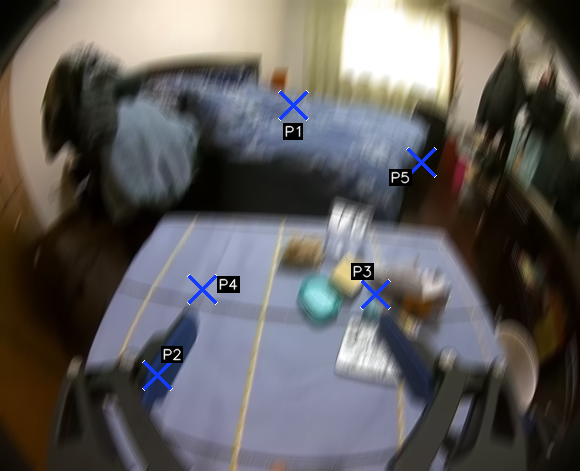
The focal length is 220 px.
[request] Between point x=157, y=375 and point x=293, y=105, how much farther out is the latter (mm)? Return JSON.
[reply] {"answer_mm": 802}
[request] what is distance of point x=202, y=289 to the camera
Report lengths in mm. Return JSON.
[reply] {"answer_mm": 271}
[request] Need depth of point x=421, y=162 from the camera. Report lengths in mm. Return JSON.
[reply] {"answer_mm": 2158}
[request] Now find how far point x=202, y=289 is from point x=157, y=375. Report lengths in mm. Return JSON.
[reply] {"answer_mm": 217}
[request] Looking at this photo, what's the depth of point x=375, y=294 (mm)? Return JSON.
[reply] {"answer_mm": 274}
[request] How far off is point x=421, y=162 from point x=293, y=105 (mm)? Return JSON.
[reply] {"answer_mm": 2083}
